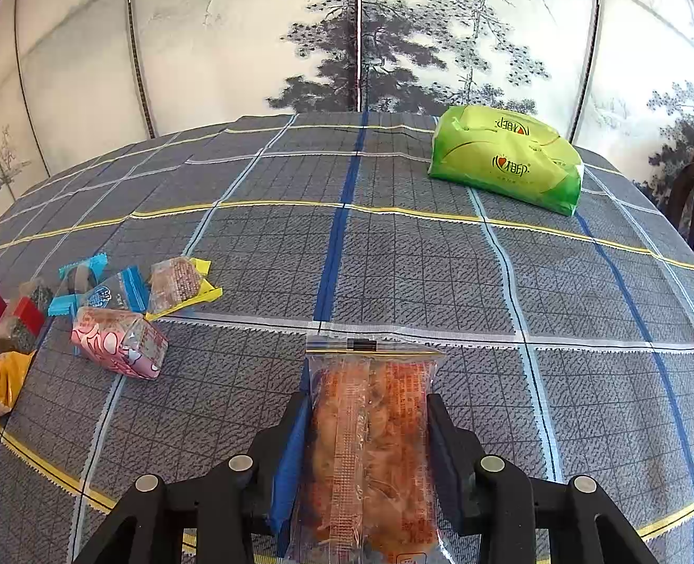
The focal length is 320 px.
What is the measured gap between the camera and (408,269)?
182 mm

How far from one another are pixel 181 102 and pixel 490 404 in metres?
0.773

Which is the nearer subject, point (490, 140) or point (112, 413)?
point (112, 413)

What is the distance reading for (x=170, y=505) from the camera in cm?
5.8

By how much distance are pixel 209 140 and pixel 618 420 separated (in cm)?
51.1

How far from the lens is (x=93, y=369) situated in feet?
0.450

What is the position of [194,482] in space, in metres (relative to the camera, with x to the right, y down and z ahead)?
(-0.042, 0.052, 0.067)

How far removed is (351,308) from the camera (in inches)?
6.38

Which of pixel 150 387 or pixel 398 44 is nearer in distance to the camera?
pixel 150 387

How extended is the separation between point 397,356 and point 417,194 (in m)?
0.165

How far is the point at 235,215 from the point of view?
234 millimetres

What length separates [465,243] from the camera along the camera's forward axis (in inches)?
7.89

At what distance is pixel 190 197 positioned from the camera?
26.6 cm

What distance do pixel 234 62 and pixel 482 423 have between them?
27.38 inches

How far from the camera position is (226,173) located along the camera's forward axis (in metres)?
0.295

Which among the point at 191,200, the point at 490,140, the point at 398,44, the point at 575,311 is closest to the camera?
the point at 575,311

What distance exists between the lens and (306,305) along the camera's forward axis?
0.165m

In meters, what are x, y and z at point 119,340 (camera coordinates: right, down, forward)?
(-0.100, 0.022, 0.114)

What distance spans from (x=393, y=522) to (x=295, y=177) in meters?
0.265

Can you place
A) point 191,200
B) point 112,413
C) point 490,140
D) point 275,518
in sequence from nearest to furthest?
point 275,518 < point 112,413 < point 490,140 < point 191,200

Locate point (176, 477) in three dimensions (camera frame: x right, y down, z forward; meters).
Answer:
(-0.072, 0.077, 0.100)

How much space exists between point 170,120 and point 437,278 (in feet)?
2.409
